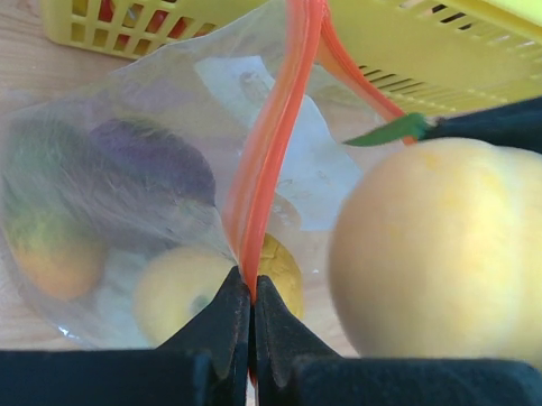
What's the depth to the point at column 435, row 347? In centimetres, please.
11.3cm
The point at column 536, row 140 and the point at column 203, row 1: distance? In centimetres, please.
18.4cm
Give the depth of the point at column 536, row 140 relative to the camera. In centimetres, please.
14.2cm
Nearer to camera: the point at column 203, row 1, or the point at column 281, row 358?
The point at column 281, row 358
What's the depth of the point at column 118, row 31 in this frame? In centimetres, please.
29.0cm
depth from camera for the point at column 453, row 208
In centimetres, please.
11.7cm
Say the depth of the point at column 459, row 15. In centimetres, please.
25.3cm
